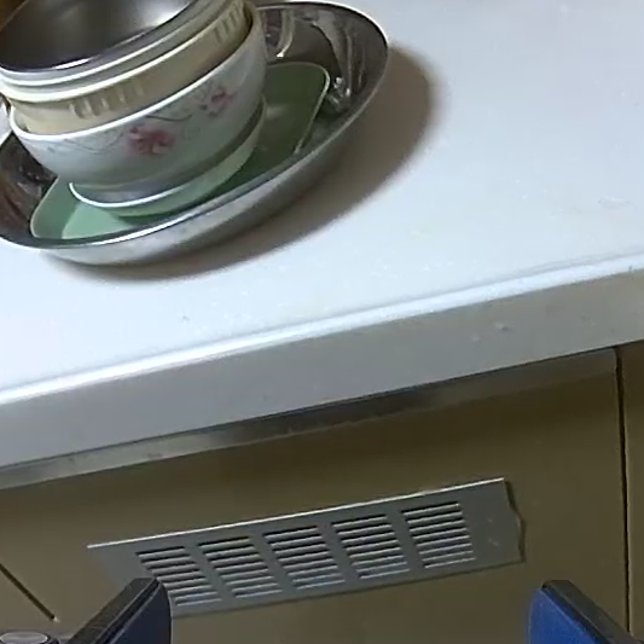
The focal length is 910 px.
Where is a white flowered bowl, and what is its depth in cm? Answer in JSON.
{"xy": [167, 143], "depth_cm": 36.1}
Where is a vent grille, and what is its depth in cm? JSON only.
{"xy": [456, 529], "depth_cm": 46.8}
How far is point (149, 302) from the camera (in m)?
0.378
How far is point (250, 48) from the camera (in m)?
0.369
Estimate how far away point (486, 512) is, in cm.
45.8
